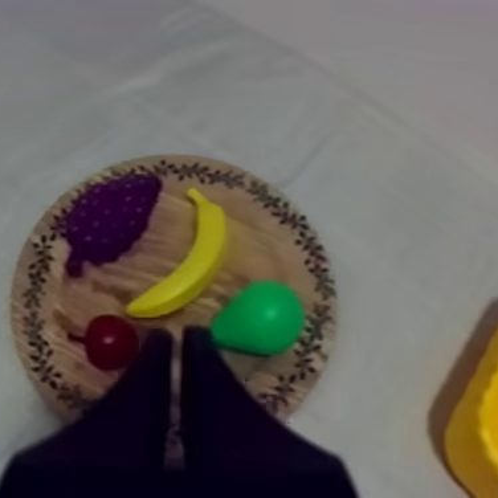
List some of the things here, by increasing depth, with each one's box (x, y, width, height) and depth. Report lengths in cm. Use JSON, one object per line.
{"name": "red toy cherry", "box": [85, 315, 54, 56], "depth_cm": 42.2}
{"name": "green toy pear", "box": [211, 281, 94, 75], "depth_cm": 42.4}
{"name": "purple toy grapes", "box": [65, 174, 97, 103], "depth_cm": 46.3}
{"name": "yellow toy banana", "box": [126, 188, 102, 130], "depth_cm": 46.6}
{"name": "round wooden plate", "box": [11, 155, 324, 266], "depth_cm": 51.1}

